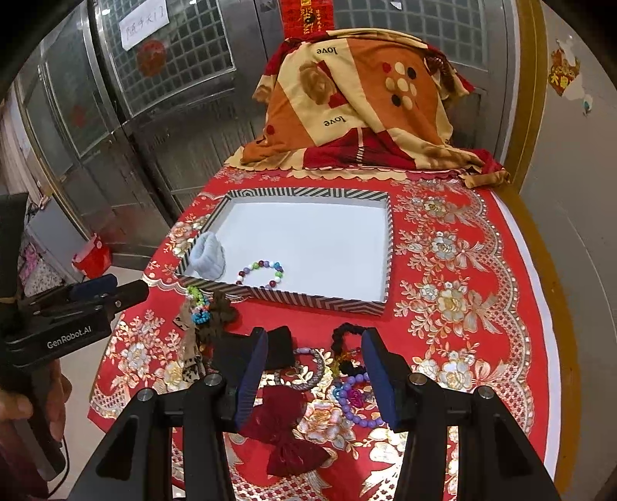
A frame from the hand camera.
the dark red bow at 285,432 depth estimate: 21.3 cm.
measured depth of the spot at 324,256: 36.9 cm.
measured depth of the black scrunchie at 345,339: 28.8 cm.
depth separation the black pouch at 280,347 to the spot at 207,267: 8.5 cm.
the spot at 130,323 distance from the black scrunchie at 345,339: 38.4 cm.
the striped-rim white tray at 390,247 distance from viewpoint: 32.8 cm.
d(the dark red bow at 285,432, the striped-rim white tray at 390,247): 27.6 cm.
the fluffy grey scrunchie at 208,258 depth (from camera): 34.6 cm.
